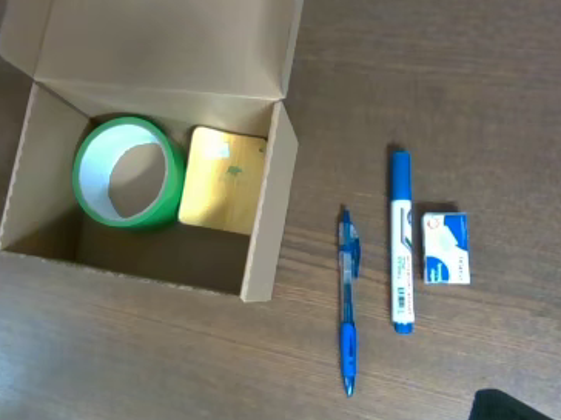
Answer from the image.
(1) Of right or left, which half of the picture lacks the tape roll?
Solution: right
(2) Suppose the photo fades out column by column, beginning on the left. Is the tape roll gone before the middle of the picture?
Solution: yes
